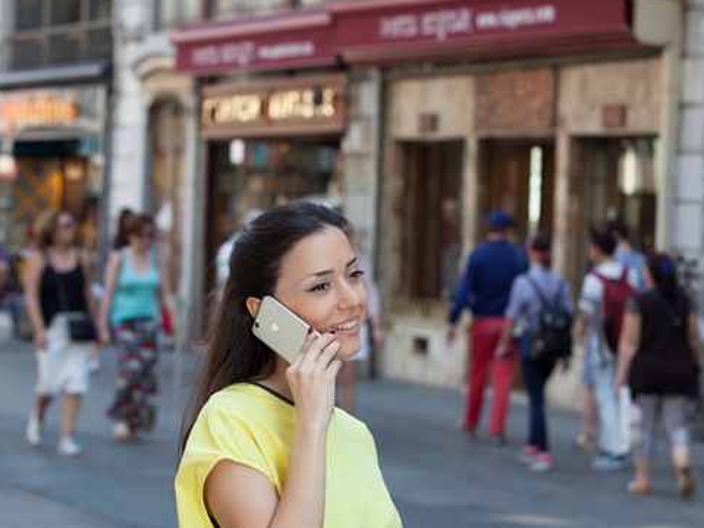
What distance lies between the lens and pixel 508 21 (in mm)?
16149

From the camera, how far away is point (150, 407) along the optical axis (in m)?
12.9

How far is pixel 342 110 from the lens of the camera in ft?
63.4

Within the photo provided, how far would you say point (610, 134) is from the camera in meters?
15.8

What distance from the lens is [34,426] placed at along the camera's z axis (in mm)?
12366

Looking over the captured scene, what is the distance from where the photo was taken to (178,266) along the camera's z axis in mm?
22922

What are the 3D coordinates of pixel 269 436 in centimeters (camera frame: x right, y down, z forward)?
(-14, 28, 282)

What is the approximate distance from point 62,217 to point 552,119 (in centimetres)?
596

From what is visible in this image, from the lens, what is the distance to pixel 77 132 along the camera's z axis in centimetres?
2540

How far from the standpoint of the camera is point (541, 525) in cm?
959

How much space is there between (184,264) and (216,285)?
61.8 feet

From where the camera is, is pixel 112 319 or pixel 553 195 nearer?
pixel 112 319

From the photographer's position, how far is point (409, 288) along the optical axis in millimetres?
18963

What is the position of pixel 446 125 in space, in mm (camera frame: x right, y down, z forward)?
(986, -1446, 17944)

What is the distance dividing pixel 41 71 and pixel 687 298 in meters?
17.4

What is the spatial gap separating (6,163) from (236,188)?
7384 millimetres

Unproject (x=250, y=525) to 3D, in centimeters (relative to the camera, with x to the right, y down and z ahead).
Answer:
(-16, 41, 271)

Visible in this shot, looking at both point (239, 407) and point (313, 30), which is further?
point (313, 30)

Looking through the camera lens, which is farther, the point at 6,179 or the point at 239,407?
the point at 6,179

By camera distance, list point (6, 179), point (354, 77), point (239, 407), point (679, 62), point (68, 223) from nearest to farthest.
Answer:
point (239, 407), point (68, 223), point (679, 62), point (354, 77), point (6, 179)

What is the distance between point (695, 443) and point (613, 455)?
1.86m

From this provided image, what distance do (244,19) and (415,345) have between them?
5.02 meters

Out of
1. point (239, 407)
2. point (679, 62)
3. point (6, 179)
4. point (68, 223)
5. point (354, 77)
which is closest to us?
point (239, 407)
